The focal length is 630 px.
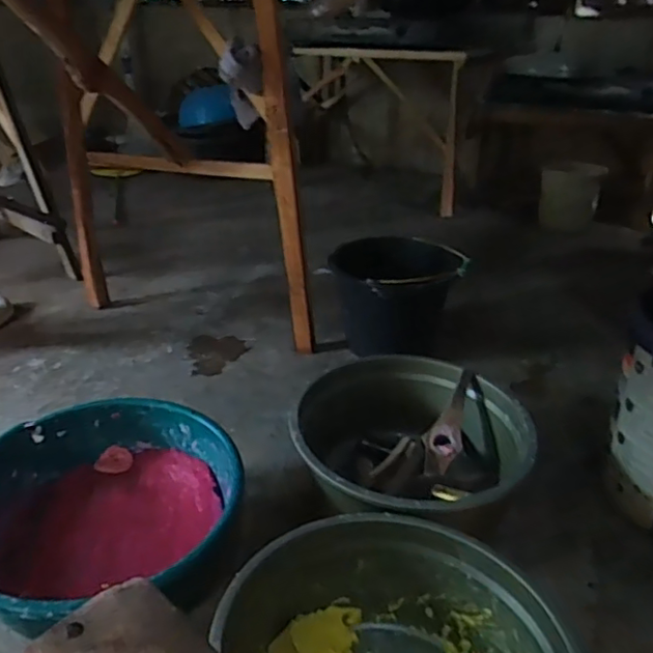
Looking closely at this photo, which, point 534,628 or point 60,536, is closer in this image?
point 534,628

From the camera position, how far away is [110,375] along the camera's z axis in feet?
4.878

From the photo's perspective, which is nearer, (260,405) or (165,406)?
(165,406)

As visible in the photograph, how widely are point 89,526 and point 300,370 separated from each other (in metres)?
0.641

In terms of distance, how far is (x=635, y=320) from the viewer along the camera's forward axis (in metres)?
1.049

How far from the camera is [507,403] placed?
3.763 feet

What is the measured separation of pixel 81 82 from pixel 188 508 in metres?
0.830

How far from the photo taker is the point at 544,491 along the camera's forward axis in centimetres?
117.4

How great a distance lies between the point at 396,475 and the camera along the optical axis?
108.5cm

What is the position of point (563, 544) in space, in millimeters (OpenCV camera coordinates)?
(406, 374, 1114)

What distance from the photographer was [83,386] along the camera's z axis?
1430 mm

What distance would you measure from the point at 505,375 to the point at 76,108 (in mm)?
1217

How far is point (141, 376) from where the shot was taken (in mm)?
1498

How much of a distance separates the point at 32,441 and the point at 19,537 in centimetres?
16.4

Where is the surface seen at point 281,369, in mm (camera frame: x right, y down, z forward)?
(-110, 103, 1515)

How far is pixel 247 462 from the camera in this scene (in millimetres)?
1260

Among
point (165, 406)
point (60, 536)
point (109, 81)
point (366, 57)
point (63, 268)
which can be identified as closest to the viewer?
point (60, 536)

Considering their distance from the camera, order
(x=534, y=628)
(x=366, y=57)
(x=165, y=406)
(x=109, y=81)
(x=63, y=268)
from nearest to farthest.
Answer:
(x=534, y=628), (x=165, y=406), (x=109, y=81), (x=63, y=268), (x=366, y=57)

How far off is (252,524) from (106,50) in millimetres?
1129

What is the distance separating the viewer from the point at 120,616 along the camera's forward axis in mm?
585

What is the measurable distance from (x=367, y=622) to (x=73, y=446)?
581mm

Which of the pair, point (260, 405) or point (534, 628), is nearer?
point (534, 628)

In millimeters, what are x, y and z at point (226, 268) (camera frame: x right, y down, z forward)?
(-342, -197, 2125)
